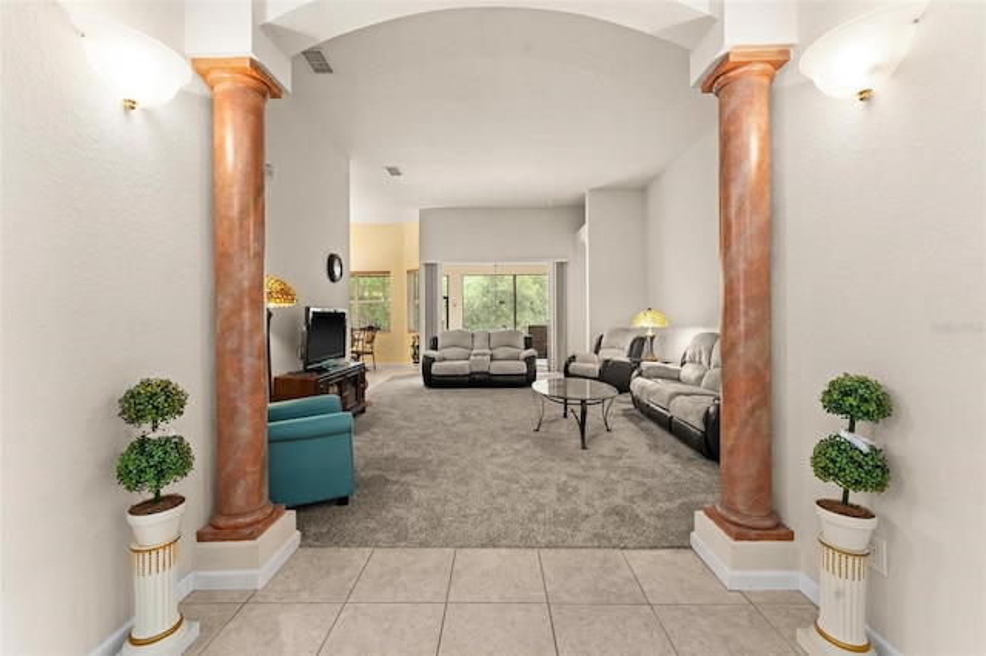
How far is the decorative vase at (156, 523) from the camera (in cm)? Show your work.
Endpoints: (126, 521), (186, 505)
True size: about 21.6 cm
Size in pixels = sqrt((186 - 126)^2 + (521 - 505)^2) = 62 px
Focal length: about 420 px
Depth = focal length * true size / size in pixels = 420 * 21.6 / 62 = 146.3 cm
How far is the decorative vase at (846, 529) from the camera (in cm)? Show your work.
Endpoints: (818, 521), (878, 521)
True size: about 20.6 cm
Size in pixels = 878 - 818 = 60 px
Depth = focal length * true size / size in pixels = 420 * 20.6 / 60 = 144.2 cm
